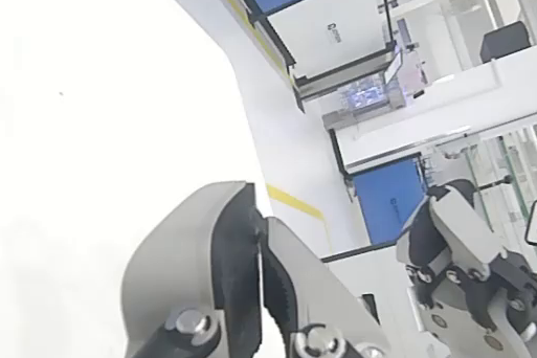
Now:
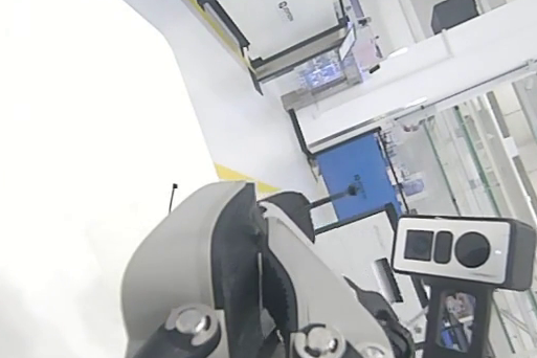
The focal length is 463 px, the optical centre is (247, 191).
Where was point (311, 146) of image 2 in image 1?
[349, 166]
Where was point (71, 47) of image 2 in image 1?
[152, 61]
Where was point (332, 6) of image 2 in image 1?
[380, 30]
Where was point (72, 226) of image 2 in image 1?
[147, 224]
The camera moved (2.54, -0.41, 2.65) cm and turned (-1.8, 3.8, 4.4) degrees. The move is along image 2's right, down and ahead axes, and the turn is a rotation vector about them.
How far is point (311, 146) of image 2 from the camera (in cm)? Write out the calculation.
Match in image 1: (349, 166)
Lens distortion: small
Corrected for the turn = (349, 166) rotated by (1.8, -3.8, -4.4) degrees = (315, 145)
Parallax in x = 315 - 311 = 4 px, too small to triangulate
Depth ≈ 343.8 cm
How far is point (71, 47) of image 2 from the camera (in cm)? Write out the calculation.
Match in image 1: (152, 61)
Lens distortion: small
Corrected for the turn = (152, 61) rotated by (1.8, -3.8, -4.4) degrees = (108, 52)
Parallax in x = 108 - 71 = 37 px
Pixels from centre = 108 - 247 = -139 px
Depth = (focal length * move right - pixels from centre * move ahead) / parallax = (463 * 2.54 - (-139) * 2.65) / 37 = (1176.02 - (-368.35)) / 37 = 1544.37 / 37 = 41.7 cm
